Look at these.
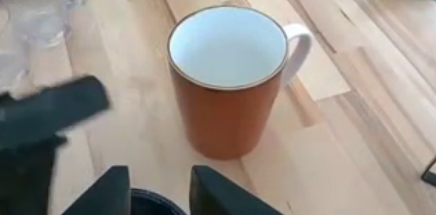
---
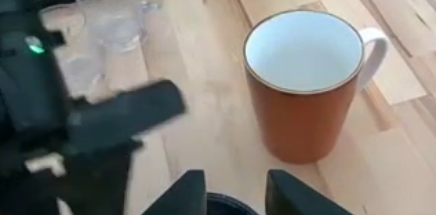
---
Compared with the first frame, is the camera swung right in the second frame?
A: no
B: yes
A

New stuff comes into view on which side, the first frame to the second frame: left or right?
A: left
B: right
A

